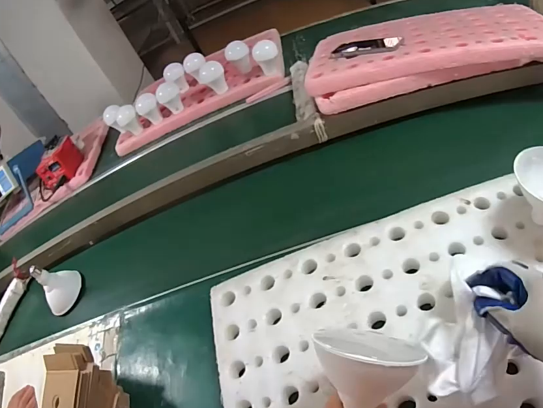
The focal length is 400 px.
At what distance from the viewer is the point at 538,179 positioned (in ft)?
1.414

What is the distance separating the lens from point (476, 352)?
34.9 cm

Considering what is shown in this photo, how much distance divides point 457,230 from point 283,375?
1.052 ft

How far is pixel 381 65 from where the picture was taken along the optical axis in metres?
0.684

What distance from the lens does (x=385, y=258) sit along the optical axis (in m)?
0.549

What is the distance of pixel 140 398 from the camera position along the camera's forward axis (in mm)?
605

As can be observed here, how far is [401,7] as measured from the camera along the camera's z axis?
45.48 inches

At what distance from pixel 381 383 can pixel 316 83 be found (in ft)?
1.889

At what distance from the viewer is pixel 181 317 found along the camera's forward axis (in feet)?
2.223

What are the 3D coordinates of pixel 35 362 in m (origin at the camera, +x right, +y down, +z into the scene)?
(-0.600, 0.339, 0.804)

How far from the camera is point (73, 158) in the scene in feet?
3.865

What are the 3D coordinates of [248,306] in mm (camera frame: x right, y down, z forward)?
(-37, 152, 592)

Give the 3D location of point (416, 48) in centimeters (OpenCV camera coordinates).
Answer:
(25.9, -30.8, 69.7)

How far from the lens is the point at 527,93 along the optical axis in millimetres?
714
